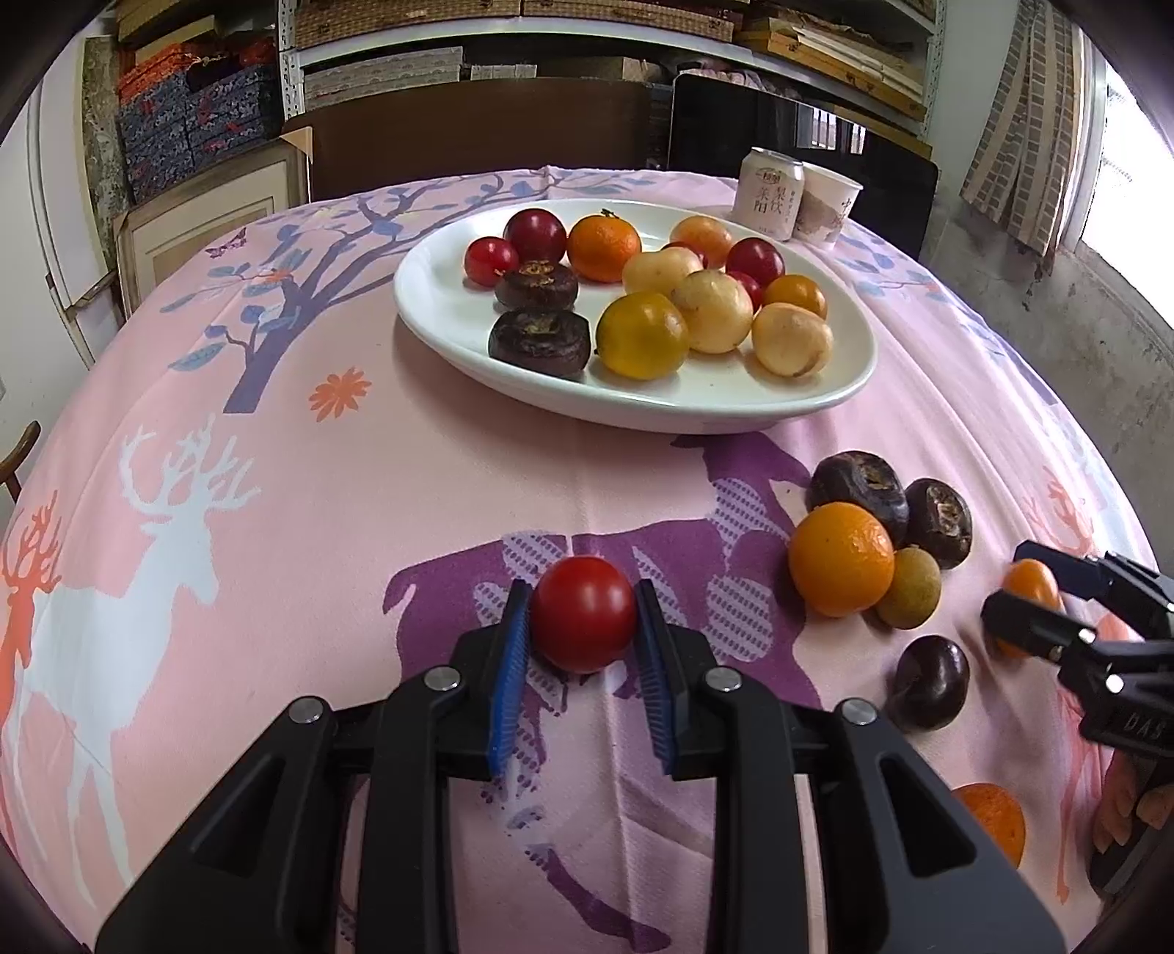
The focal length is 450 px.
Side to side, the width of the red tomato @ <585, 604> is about 27 millimeters.
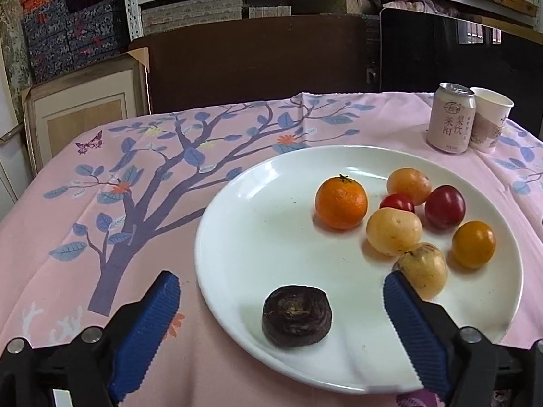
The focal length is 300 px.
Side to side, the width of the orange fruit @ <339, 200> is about 43 millimeters.
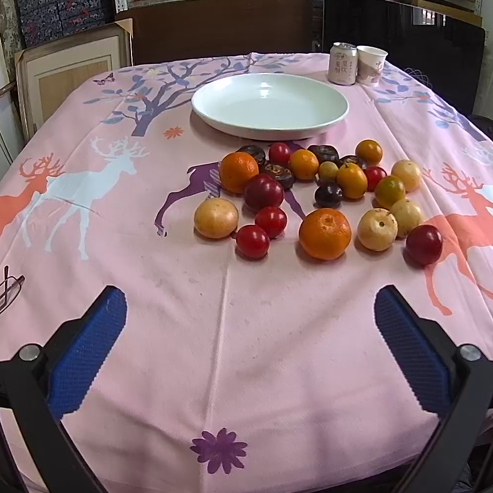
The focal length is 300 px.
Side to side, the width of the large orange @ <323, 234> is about 46 millimeters.
